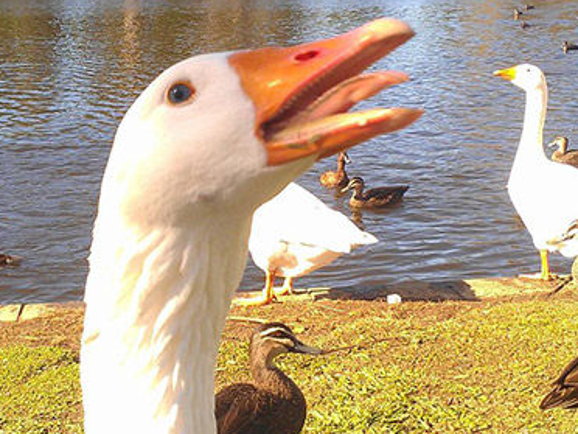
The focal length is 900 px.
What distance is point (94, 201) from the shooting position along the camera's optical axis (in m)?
14.4

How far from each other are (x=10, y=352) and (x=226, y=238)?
5.14m

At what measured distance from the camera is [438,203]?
553 inches

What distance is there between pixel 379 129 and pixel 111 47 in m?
32.2

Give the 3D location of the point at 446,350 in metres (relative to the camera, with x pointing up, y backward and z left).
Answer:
(-0.91, -6.23, -1.07)

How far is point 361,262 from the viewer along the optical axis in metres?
11.5

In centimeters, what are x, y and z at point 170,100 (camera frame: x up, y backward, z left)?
(23, -179, 24)

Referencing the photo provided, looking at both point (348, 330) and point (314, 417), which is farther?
point (348, 330)

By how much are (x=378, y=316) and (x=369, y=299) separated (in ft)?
3.87

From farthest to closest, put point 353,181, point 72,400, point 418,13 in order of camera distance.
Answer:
point 418,13
point 353,181
point 72,400

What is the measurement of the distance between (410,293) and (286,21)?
31.7 metres

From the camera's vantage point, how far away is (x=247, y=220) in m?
1.89

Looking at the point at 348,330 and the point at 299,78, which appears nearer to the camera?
the point at 299,78

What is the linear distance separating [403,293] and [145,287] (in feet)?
22.2

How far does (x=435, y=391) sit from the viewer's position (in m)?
5.55

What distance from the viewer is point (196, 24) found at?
126 ft

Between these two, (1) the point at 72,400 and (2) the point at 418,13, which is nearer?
(1) the point at 72,400

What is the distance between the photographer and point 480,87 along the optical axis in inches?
923

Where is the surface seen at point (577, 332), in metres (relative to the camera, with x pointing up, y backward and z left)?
(-0.81, -6.49, -2.04)

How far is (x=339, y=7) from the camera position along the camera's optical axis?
44.6 m

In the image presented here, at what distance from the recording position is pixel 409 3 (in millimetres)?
45804

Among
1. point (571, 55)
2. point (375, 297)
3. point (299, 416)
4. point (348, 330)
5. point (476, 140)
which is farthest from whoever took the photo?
point (571, 55)

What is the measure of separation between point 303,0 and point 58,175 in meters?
34.5
